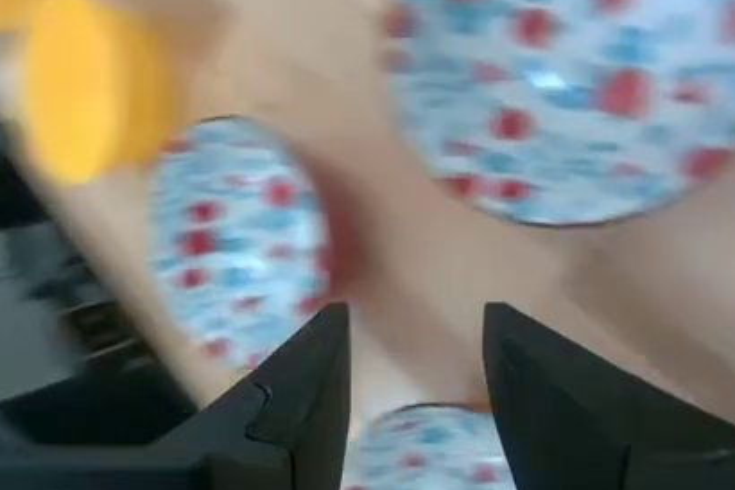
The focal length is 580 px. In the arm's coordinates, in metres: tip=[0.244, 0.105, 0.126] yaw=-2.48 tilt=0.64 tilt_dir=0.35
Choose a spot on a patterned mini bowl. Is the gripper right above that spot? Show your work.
Patterned mini bowl: pixel (427, 481)
Going straight down, the gripper lands at: (603, 218)
Offset right in the image: about -0.062 m
Offset up in the image: about -0.124 m
Image right, in the arm's axes = (cos(yaw), sin(yaw)) = (cos(-2.48), sin(-2.48)) = (-0.789, -0.614)
Image up, in the arm's axes = (-sin(yaw), cos(yaw)) = (0.614, -0.789)
Move = offset right * image right + offset up * image up = -0.062 * (-0.789, -0.614) + (-0.124) * (0.614, -0.789) = (-0.027, 0.136) m
New position = tip + move = (0.244, 0.105) + (-0.027, 0.136) = (0.217, 0.241) m
Distance to move = sqrt((-0.027)^2 + 0.136^2) = 0.139 m
Lined up (within 0.02 m)? 0.139 >= 0.02, so no
